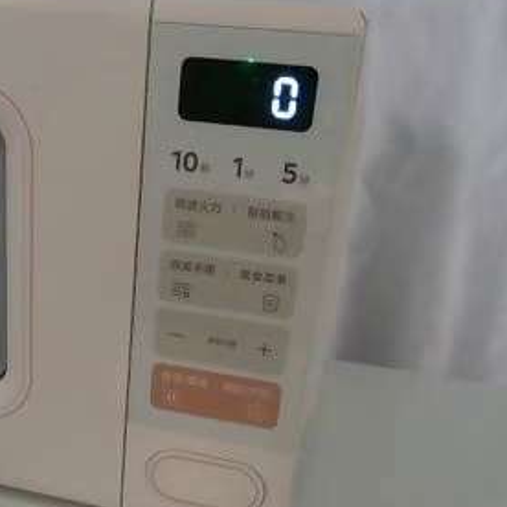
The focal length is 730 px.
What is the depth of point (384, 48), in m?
0.583
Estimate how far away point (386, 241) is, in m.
0.635
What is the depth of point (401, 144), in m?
0.605
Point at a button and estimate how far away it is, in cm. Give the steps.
Pixel: (206, 478)
Opposite edges: (145, 470), (262, 494)
Size in the image = √((262 − 145)² + (494 − 470)²) = 119 px
True size ≈ 5.6 cm
Depth = focal length × true size / size in the image = 730 × 5.6 / 119 = 34.4 cm
